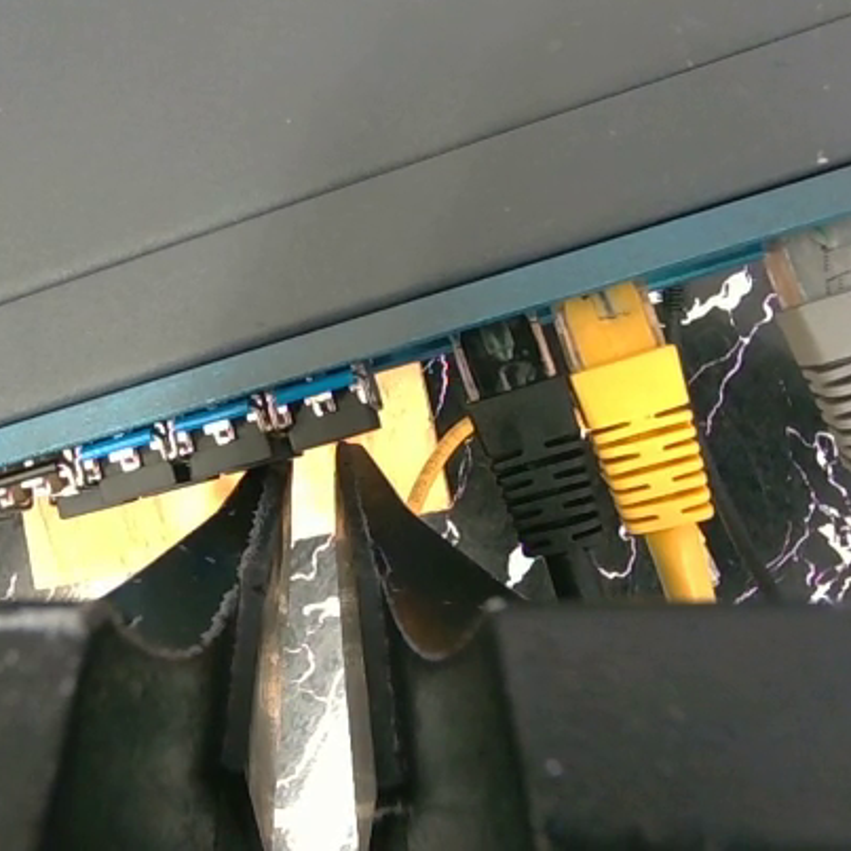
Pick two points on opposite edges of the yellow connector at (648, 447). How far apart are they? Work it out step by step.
Physical size ≈ 1.2 cm
Edge pixels: (599, 463), (694, 434)
Size in pixels = √((694 - 599)² + (463 - 434)²) = 99 px
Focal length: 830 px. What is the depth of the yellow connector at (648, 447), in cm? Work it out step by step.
Depth = focal length × physical size / size in pixels = 830 × 1.2 / 99 = 10.1 cm
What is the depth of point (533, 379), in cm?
10.8
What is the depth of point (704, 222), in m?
0.094
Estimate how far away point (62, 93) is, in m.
0.113
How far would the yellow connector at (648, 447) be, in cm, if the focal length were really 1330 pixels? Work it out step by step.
Depth = focal length × physical size / size in pixels = 1330 × 1.2 / 99 = 16.1 cm
